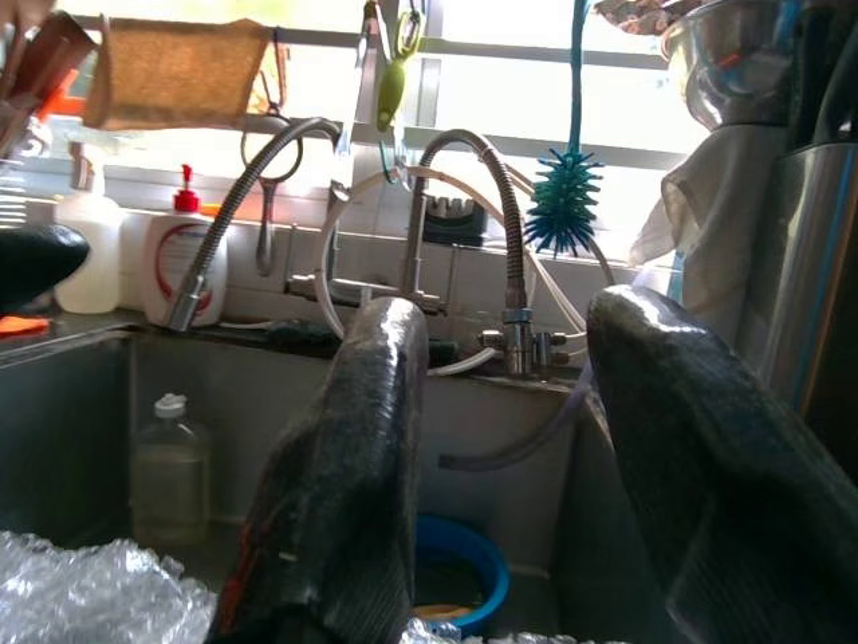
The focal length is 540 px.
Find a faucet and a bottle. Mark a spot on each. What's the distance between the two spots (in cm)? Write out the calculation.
Faucet: pixel (182, 307), depth ≈ 44.6 cm
Bottle: pixel (170, 450), depth ≈ 56.5 cm
Gap across the image ≈ 16.3 cm
Depth gap = 56.5 - 44.6 = 11.9 cm
Straight-line distance = sqrt(gap across the image^2 + depth gap^2) = sqrt(16.3^2 + 11.9^2) = 20.2 cm
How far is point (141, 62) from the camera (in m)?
0.64
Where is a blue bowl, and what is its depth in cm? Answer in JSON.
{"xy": [487, 560], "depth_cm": 54.0}
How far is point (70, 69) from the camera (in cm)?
64.0
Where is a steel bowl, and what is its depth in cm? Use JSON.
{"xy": [728, 52], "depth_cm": 44.7}
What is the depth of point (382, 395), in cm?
6.5
